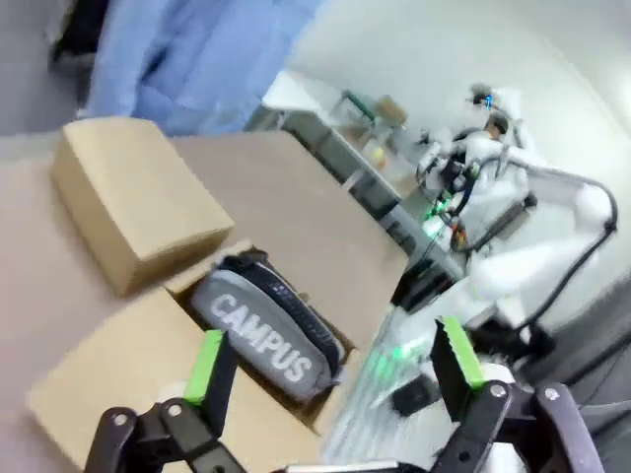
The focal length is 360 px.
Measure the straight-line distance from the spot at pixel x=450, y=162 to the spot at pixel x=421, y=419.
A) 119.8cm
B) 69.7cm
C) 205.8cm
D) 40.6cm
B
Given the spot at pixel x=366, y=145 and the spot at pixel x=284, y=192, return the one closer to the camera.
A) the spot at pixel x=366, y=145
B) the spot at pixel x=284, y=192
B
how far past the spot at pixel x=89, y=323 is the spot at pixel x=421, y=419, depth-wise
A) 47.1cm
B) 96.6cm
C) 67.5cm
A
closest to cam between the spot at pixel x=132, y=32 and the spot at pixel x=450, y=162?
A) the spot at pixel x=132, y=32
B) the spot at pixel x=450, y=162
A
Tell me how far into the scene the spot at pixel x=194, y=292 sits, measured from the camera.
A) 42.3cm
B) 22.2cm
A
